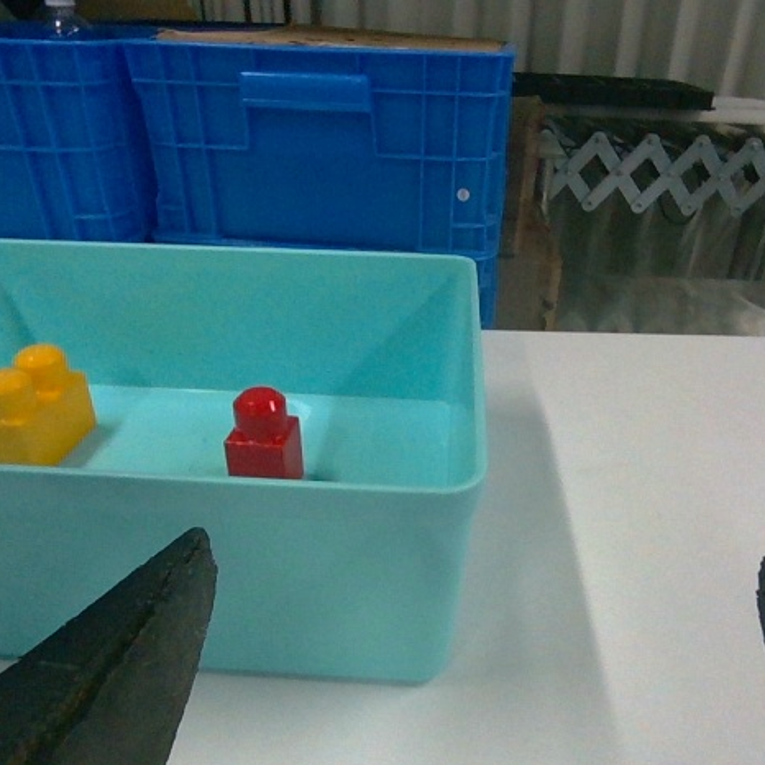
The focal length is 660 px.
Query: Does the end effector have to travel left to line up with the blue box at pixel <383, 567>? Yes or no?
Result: Yes
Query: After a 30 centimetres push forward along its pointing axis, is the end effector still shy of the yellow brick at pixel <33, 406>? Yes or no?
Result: No
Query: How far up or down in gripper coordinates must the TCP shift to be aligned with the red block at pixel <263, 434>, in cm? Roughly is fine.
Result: Down: 10 centimetres
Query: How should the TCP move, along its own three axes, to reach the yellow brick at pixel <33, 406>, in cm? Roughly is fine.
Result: Left: 22 centimetres, down: 10 centimetres, forward: 22 centimetres
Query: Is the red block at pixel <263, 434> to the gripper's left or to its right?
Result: Left
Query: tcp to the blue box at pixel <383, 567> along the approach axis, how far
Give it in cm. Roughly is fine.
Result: 8 centimetres
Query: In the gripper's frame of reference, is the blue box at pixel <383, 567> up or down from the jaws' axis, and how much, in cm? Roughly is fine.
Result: Down: 8 centimetres
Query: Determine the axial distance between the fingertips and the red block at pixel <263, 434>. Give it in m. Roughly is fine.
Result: 0.20 metres
